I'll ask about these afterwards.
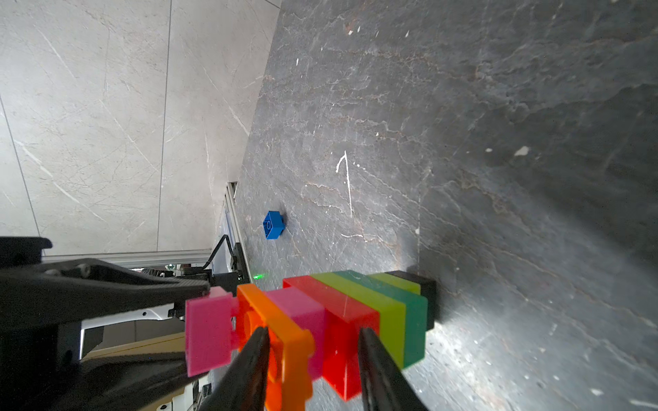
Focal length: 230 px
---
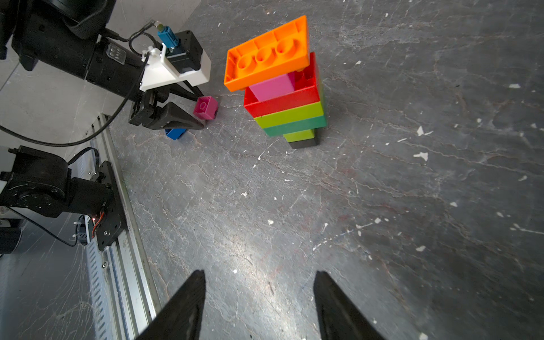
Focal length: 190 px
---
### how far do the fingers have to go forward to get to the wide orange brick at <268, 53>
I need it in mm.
93 millimetres in the pointing direction.

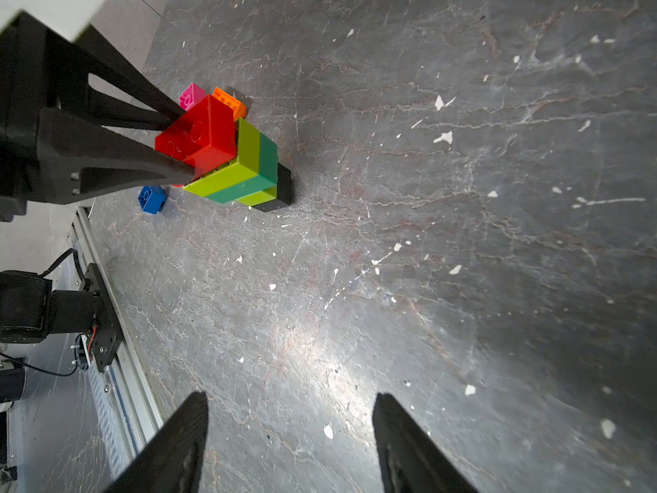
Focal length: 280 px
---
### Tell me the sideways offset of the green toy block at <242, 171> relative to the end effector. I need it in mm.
Just about 36 millimetres to the left.

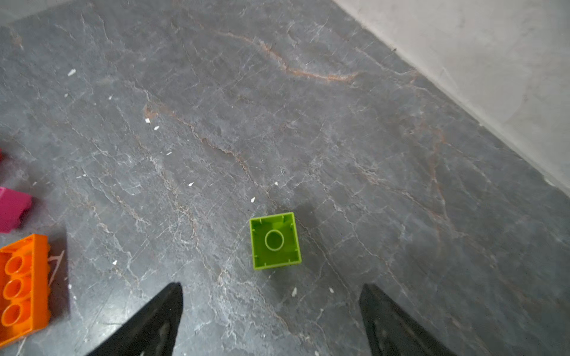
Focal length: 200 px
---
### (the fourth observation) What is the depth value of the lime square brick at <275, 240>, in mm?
Around 140 millimetres.

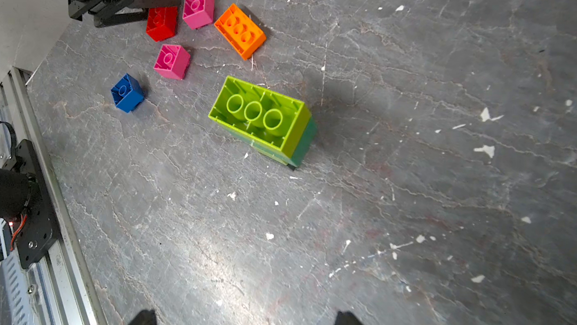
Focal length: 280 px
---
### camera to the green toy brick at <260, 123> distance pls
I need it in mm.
186 millimetres from the camera.

